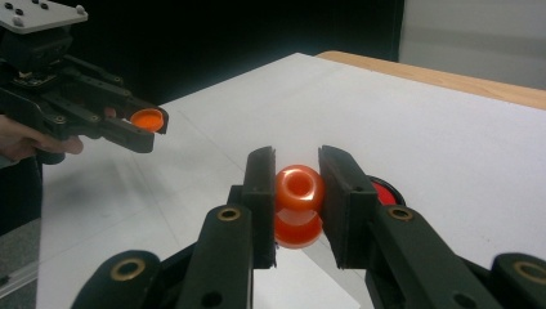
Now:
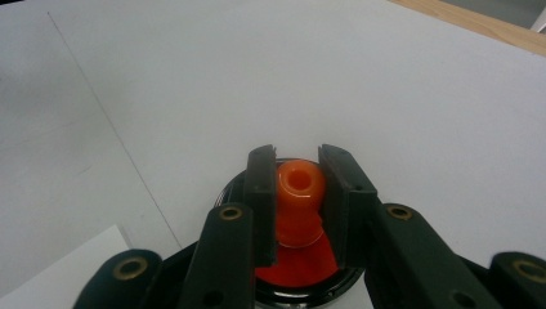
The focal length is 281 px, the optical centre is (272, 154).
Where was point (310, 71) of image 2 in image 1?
[355, 129]
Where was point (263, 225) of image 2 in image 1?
on the gripper
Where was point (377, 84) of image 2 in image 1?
[400, 132]
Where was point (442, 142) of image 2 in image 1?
[445, 162]
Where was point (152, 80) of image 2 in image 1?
[257, 144]
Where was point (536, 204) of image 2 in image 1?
[506, 189]
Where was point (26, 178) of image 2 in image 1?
[205, 199]
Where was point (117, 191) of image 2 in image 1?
hidden
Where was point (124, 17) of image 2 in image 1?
[226, 108]
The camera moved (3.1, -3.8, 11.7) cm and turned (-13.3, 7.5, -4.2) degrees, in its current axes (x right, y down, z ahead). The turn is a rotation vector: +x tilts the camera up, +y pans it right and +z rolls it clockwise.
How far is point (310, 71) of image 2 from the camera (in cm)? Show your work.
Match in image 1: (355, 129)
Lens distortion: small
With the camera's turn undone = (355, 129) rotated by (13.3, -7.5, 4.2) degrees = (323, 67)
Disparity in x = 323 - 310 = 13 px
Pixels from centre = 323 - 272 = 51 px
Depth = (focal length * move right - pixels from centre * move ahead) / disparity = (281 * 3.1 - 51 * 11.7) / 13 = (871.1 - 596.7) / 13 = 274.4 / 13 = 21.1 cm
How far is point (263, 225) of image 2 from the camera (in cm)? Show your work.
Match in image 1: it moves with the camera, so can't triangulate
Depth by eye: about 7.5 cm
